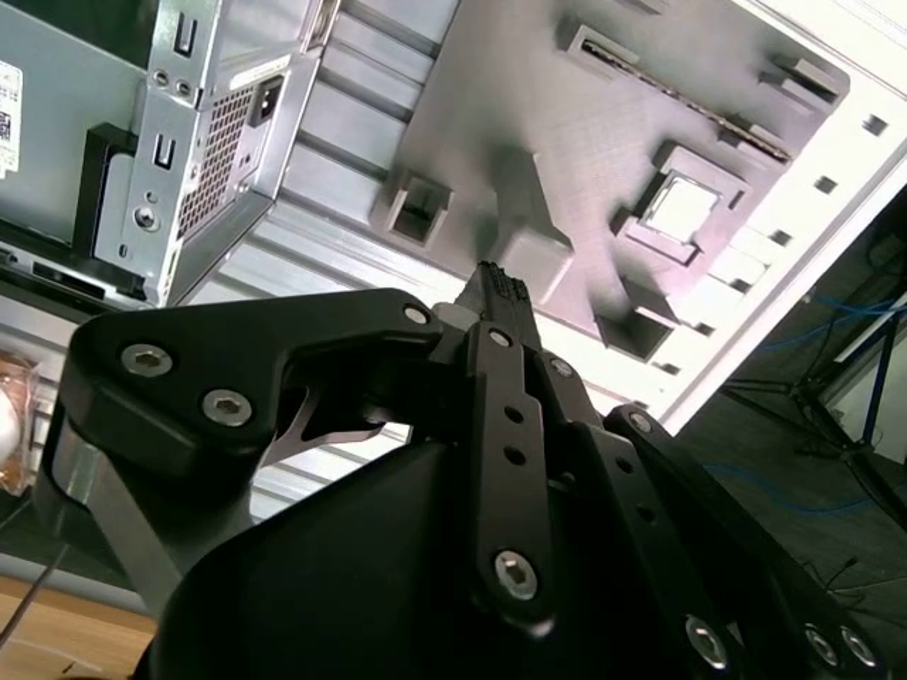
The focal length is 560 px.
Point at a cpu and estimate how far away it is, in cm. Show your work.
Position in the image: (683, 210)
Edge pixels: (664, 234), (694, 181)
Size in the image = √((694 − 664)² + (234 − 181)²) = 61 px
True size ≈ 3.5 cm
Distance from the camera = focal length × true size / size in the image = 560 × 3.5 / 61 = 32.1 cm
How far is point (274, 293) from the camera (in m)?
0.41
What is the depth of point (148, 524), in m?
0.07
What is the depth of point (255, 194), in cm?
35.1
